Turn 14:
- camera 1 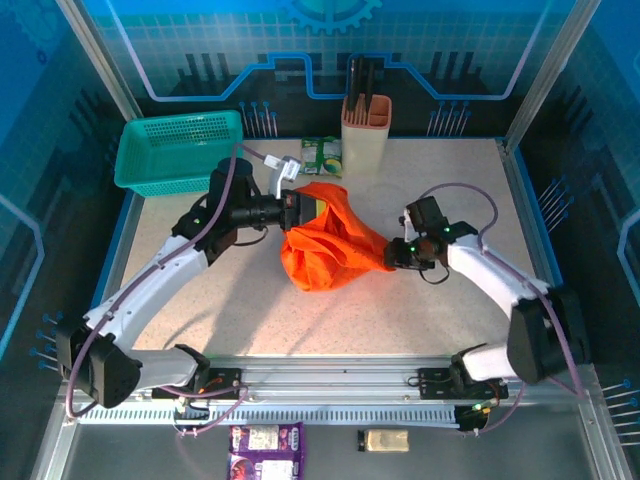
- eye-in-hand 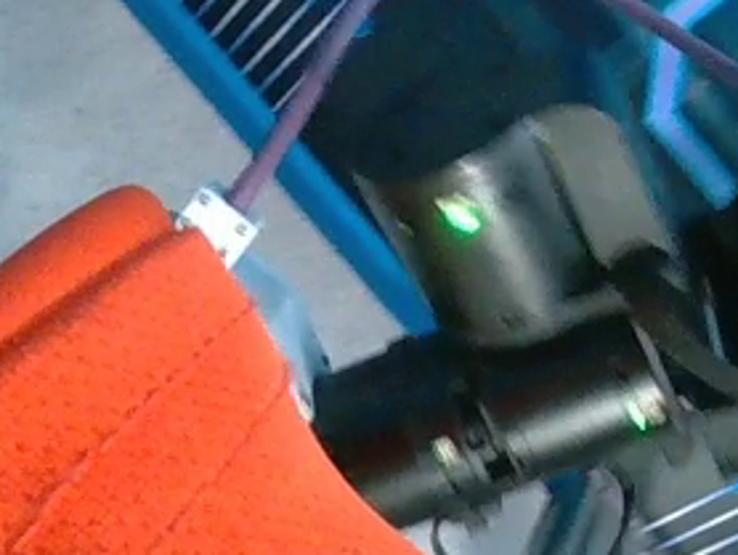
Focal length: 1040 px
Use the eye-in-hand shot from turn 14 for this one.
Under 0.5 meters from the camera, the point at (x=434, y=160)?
yes

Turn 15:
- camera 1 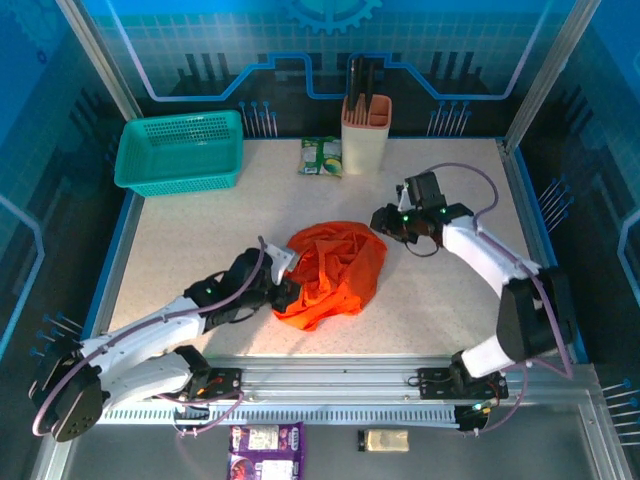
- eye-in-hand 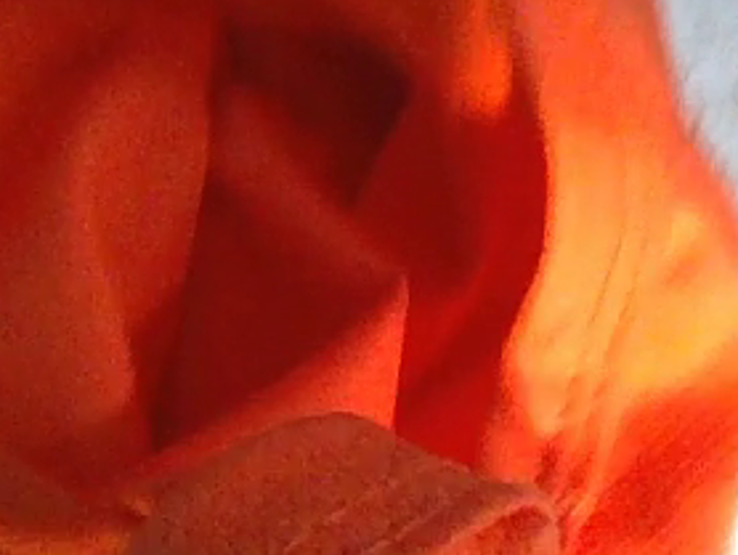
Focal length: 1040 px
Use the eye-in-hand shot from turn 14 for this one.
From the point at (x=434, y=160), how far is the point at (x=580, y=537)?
~0.539 meters

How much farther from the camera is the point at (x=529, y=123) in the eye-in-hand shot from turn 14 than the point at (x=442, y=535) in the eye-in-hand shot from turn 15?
0.186 meters

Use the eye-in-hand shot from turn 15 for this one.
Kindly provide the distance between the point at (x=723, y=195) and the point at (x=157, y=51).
~0.158 meters

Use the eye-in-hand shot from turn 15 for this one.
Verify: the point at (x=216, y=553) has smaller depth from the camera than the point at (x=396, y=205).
yes

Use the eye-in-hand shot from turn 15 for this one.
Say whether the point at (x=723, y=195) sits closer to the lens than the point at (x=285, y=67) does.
no

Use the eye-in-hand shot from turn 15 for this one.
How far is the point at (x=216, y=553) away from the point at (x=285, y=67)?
~0.158 meters

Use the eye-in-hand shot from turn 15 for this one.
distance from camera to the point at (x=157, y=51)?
~0.201 meters

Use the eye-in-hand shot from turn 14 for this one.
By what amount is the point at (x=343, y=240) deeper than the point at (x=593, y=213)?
~0.473 meters

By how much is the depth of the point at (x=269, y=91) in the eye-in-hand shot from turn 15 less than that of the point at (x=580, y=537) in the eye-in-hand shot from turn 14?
0.523 meters

